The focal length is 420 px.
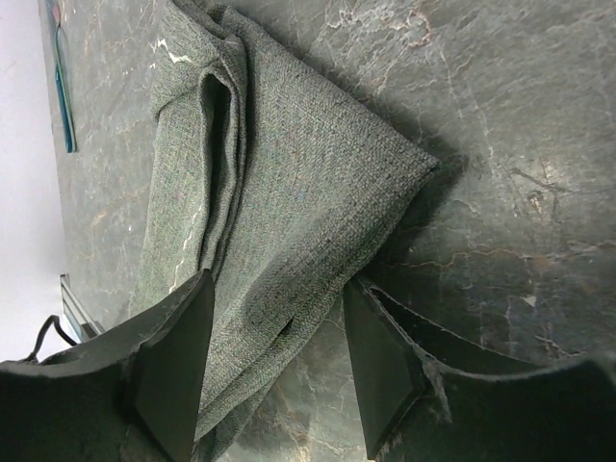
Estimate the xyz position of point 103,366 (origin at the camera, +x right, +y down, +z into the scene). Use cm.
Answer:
(-3.3, 2.1, 6.4)

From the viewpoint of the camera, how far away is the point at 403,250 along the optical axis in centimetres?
13.5

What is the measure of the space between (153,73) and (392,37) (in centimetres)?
20.5

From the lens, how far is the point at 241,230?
200mm

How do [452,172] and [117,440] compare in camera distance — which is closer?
[117,440]

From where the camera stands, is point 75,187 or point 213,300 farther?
point 75,187

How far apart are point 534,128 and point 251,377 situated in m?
0.129

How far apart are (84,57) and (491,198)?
1.470ft

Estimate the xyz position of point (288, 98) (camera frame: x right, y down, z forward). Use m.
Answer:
(-0.007, -0.048, 0.150)

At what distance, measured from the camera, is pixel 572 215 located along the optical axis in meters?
0.098

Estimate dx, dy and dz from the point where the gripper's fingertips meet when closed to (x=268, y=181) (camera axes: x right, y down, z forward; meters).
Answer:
(-0.006, -0.038, 0.022)

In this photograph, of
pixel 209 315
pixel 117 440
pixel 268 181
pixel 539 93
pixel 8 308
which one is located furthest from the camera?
pixel 8 308

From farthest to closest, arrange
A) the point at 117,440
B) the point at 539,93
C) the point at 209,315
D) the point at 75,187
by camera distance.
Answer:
the point at 75,187 > the point at 209,315 > the point at 539,93 > the point at 117,440

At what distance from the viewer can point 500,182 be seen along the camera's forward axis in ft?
0.359

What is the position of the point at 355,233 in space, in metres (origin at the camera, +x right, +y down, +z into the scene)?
(0.014, 0.001, 0.125)

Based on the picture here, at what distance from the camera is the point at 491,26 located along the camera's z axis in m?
0.106

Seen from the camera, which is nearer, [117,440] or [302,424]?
[117,440]

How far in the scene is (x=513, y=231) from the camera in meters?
0.108

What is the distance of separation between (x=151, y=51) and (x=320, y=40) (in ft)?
0.573

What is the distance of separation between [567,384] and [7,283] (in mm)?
843

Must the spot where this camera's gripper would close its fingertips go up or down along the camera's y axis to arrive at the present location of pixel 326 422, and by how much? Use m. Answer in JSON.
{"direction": "down", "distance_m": 0.064}

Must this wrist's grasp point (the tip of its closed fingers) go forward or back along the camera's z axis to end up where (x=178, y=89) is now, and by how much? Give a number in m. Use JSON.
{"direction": "forward", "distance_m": 0.040}

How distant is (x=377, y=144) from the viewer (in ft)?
0.397

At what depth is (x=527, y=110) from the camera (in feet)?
0.336

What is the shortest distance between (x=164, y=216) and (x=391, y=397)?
0.196m

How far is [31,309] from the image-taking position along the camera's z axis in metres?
0.714

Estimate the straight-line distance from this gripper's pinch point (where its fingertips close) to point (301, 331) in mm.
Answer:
22
